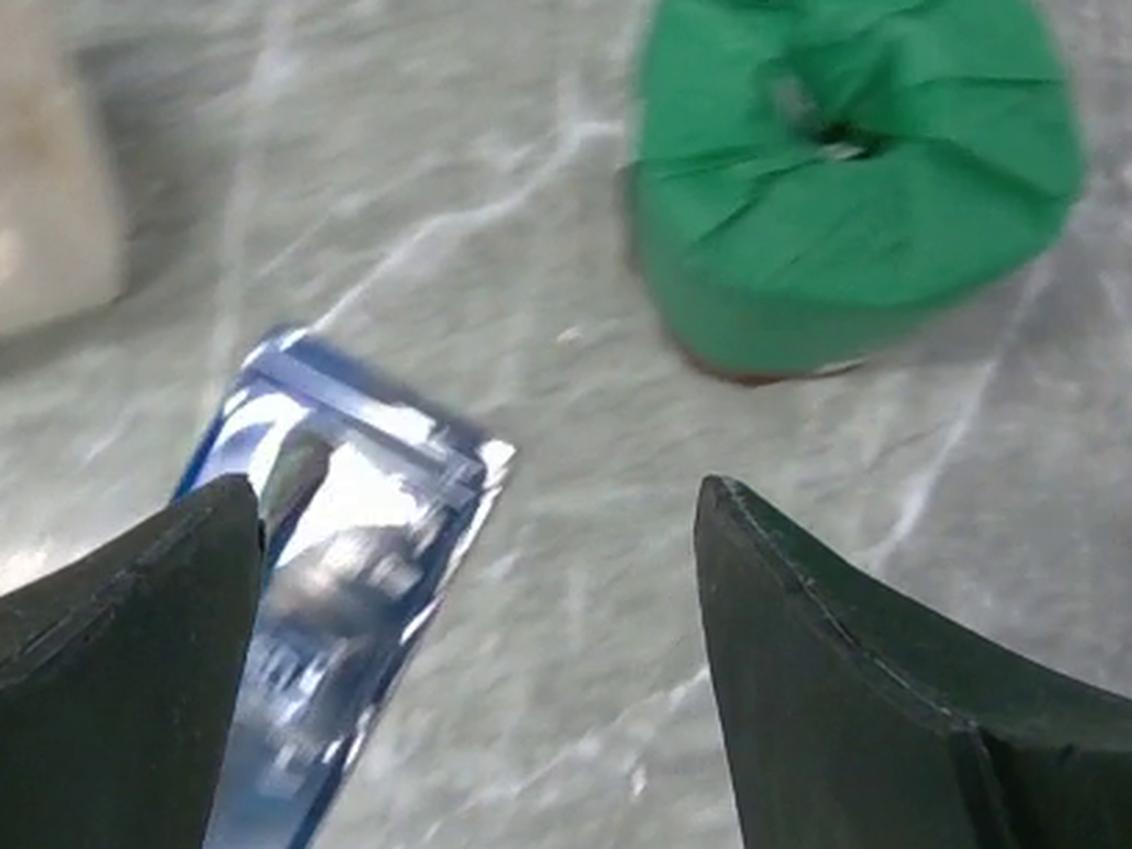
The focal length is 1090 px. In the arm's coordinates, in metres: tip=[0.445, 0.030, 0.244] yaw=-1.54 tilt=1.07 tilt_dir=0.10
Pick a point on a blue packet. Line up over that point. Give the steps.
Blue packet: at (375, 484)
Where the gripper would land: (583, 548)
Offset right in the picture ≈ -0.072 m
Offset up in the picture ≈ 0.022 m
Picture right, in the arm's axes = (cos(yaw), sin(yaw)) = (cos(-1.54), sin(-1.54)) = (0.031, -1.000)
Picture up, in the arm's axes = (-sin(yaw), cos(yaw)) = (1.000, 0.031)
Move = offset right * picture right + offset up * picture up = -0.072 * (0.031, -1.000) + 0.022 * (1.000, 0.031) = (0.020, 0.073) m
Target = tip + move = (0.445, 0.030) + (0.020, 0.073) = (0.465, 0.103) m
Distance to move = sqrt(0.020^2 + 0.073^2) = 0.076 m
Lined up before moving (within 0.02 m)? 0.076 >= 0.02, so no
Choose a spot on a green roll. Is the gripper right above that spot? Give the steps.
Green roll: at (858, 153)
Where the gripper would land: (583, 548)
Offset right in the picture ≈ 0.080 m
Offset up in the picture ≈ 0.101 m
Picture right, in the arm's axes = (cos(yaw), sin(yaw)) = (cos(-1.54), sin(-1.54)) = (0.031, -1.000)
Picture up, in the arm's axes = (-sin(yaw), cos(yaw)) = (1.000, 0.031)
Move = offset right * picture right + offset up * picture up = 0.080 * (0.031, -1.000) + 0.101 * (1.000, 0.031) = (0.103, -0.077) m
Target = tip + move = (0.445, 0.030) + (0.103, -0.077) = (0.548, -0.047) m
Distance to move = sqrt(0.103^2 + (-0.077)^2) = 0.129 m
Lined up (within 0.02 m)? 0.129 >= 0.02, so no
